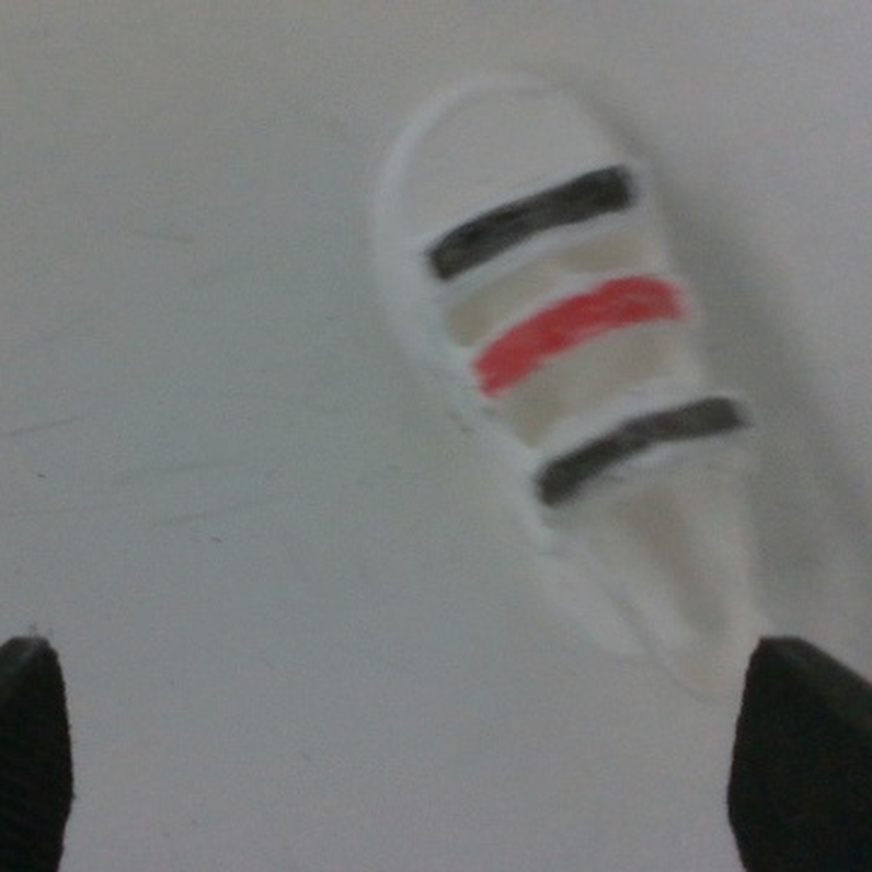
For the fingers to point straight at the shoe, how much horizontal and vertical travel is needed in cm? Round it. Positive means right and up.
+4, +1
Robot, how far forward along the gripper's axis is the shoe from your fingertips in cm? Round it.
9
